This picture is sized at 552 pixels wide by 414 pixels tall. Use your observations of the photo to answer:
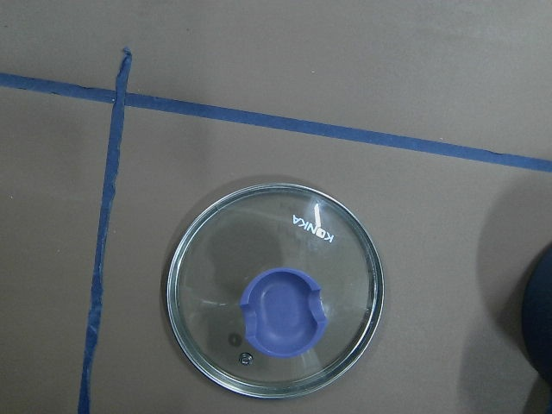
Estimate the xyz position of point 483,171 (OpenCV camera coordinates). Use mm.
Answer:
(173, -32, 335)

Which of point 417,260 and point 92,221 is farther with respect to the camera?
point 417,260

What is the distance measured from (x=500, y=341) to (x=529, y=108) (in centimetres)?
20.0

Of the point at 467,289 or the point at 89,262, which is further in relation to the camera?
the point at 467,289

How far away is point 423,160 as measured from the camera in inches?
12.98

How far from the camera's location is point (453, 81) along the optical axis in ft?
1.07

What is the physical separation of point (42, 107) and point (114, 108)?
0.05 m

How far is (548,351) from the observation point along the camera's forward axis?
317mm

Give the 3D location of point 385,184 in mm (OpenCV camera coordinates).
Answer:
(90, -21, 328)

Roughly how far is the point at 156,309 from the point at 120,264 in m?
0.04

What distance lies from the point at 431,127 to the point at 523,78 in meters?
0.09

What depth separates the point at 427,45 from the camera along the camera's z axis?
1.059 feet

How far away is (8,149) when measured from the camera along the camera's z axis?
0.30m

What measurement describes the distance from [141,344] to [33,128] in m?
0.19

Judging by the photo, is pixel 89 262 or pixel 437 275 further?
pixel 437 275

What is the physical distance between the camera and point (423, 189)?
1.087 ft

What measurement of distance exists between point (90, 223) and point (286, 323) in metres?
0.17

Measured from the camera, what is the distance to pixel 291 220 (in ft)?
1.06

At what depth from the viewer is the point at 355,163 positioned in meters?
0.33

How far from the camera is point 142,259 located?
316 mm

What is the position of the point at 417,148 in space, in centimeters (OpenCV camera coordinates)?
(11.5, -5.0, 32.9)
